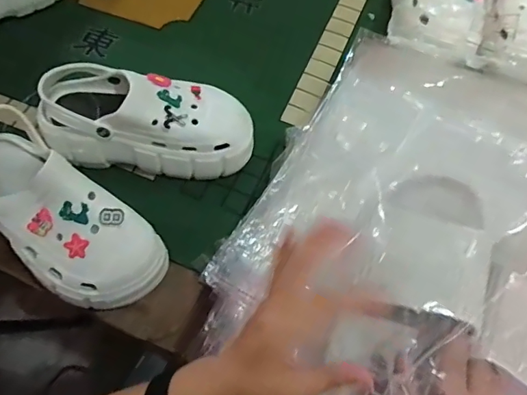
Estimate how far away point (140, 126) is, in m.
0.51
